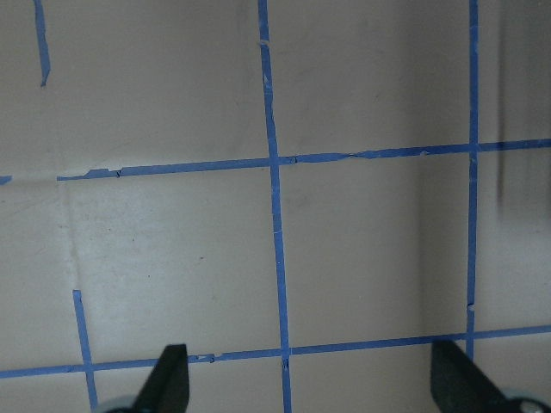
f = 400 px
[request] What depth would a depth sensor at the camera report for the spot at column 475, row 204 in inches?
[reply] The distance from the camera to the spot at column 475, row 204 comes out to 19.0 in.
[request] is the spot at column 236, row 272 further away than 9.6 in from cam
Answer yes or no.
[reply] Yes
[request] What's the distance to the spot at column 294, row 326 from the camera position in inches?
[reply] The spot at column 294, row 326 is at a depth of 19.7 in.
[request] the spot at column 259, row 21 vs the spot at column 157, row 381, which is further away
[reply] In this photo, of the spot at column 259, row 21 and the spot at column 157, row 381, the more distant one is the spot at column 259, row 21.
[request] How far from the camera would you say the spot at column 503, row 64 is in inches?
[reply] The spot at column 503, row 64 has a depth from the camera of 18.1 in.
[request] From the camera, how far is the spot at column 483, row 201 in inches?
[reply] The estimated depth of the spot at column 483, row 201 from the camera is 19.0 in.
